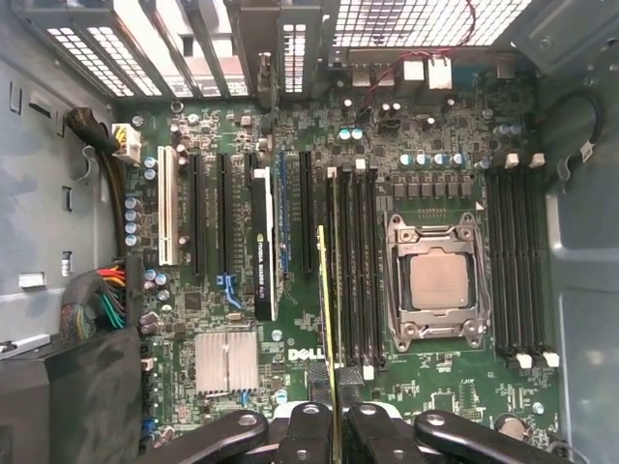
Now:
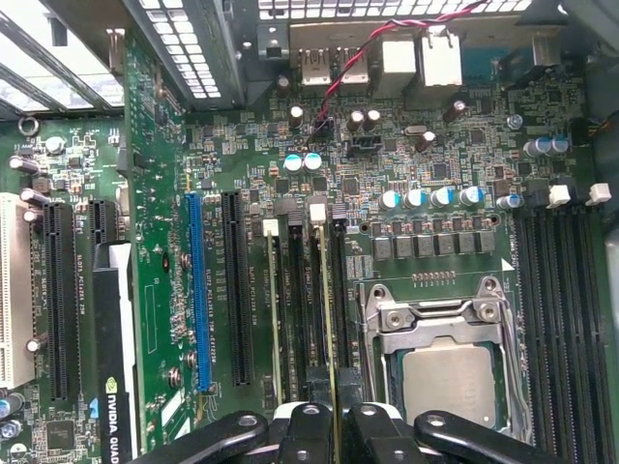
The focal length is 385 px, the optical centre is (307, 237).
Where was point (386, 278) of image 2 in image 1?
[400, 211]
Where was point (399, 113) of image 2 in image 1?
[412, 106]
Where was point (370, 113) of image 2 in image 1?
[394, 105]
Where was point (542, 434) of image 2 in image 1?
[498, 313]
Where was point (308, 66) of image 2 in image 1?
[356, 74]
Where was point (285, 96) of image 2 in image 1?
[339, 92]
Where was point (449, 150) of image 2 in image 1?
[444, 131]
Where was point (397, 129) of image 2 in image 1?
[411, 116]
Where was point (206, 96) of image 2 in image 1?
[293, 91]
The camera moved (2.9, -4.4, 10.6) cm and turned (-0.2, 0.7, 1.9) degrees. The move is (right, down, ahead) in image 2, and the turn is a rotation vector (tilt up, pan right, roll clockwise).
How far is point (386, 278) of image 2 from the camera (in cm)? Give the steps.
Same point in image 1: (400, 211)
Lens distortion: small
Corrected for the turn = (400, 211) rotated by (0.2, -0.7, -1.9) degrees = (394, 207)
Shift in y = 207 - 278 = -71 px
Pixels from centre = 207 - 237 = -30 px
Depth = (focal length * move down - pixels from centre * move ahead) / shift = (385 * (-4.4) - (-30) * 10.6) / (-71) = (-1694 - (-318)) / (-71) = -1376 / (-71) = 19.4 cm
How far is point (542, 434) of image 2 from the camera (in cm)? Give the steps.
Same point in image 1: (498, 313)
Lens distortion: small
Corrected for the turn = (498, 313) rotated by (0.2, -0.7, -1.9) degrees = (494, 305)
Shift in y = 305 - 434 = -129 px
Pixels from centre = 305 - 237 = 68 px
Depth = (focal length * move down - pixels from centre * move ahead) / shift = (385 * (-4.4) - 68 * 10.6) / (-129) = (-1694 - 720.8) / (-129) = -2414.8 / (-129) = 18.7 cm
